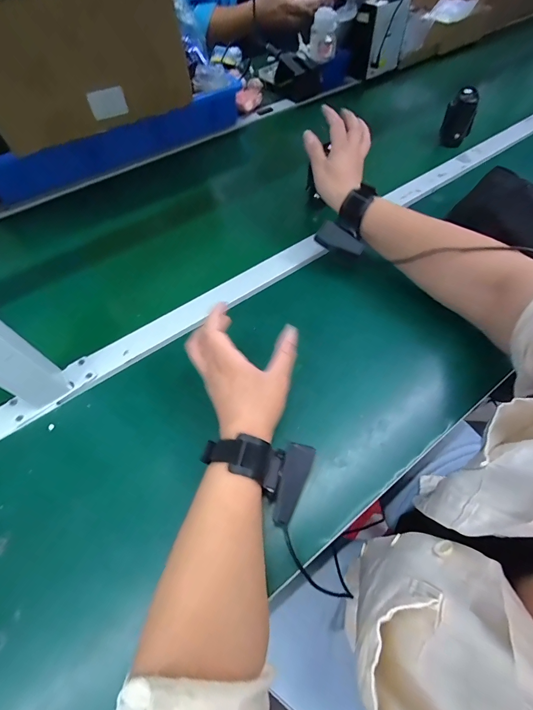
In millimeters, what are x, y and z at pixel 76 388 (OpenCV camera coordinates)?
(-231, 40, 399)

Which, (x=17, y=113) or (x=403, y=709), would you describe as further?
(x=17, y=113)

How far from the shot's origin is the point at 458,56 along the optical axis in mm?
972

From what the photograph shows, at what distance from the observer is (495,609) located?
199 mm

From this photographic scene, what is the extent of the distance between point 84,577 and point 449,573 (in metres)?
0.314

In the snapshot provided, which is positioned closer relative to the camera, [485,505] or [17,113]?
[485,505]

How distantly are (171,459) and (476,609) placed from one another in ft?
1.011

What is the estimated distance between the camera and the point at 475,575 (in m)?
0.225

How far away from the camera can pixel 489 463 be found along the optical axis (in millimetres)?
265

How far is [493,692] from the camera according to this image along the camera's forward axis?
166mm

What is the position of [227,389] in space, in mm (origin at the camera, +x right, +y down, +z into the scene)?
(-37, 32, 308)

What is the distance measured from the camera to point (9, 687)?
10.58 inches

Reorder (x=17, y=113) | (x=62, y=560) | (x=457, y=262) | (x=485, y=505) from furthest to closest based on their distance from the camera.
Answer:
(x=17, y=113) > (x=457, y=262) > (x=62, y=560) > (x=485, y=505)

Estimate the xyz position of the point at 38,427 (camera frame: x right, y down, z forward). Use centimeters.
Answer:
(-26.3, 8.3, 38.1)

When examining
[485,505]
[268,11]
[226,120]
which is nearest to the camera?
[485,505]

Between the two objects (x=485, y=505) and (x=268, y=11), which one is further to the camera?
(x=268, y=11)

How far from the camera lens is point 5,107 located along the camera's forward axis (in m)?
0.533

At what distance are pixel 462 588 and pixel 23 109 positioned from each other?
860 millimetres

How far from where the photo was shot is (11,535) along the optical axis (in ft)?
1.068

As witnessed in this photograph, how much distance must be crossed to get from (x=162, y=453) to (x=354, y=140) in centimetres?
49.5

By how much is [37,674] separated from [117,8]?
2.818 feet

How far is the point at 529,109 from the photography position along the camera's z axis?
5.109 feet

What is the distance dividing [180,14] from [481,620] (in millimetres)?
999
